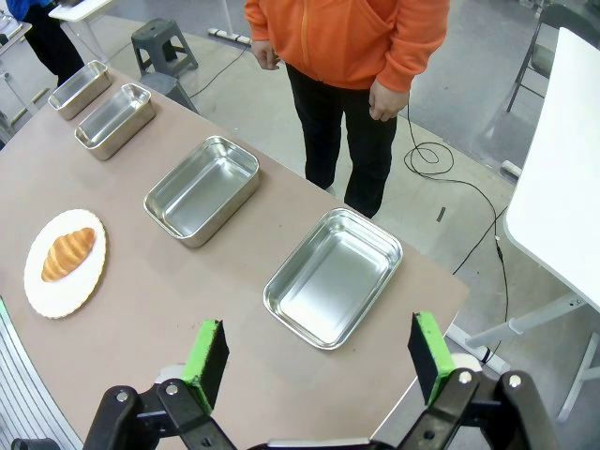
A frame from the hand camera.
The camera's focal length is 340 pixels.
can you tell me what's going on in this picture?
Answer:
a gripper with green-edged fingers is over a brownish table holding metal trays and a croissant on a white plate, with someone in an orange top standing across from it.
What depth does the camera see the container seen at (333, 277) at?
Answer:
Estimated at 502 mm.
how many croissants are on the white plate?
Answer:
there's one croissant on the plate.
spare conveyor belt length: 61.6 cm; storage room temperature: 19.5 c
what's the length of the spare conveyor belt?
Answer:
the spare conveyor belt is 61.6 cm long.
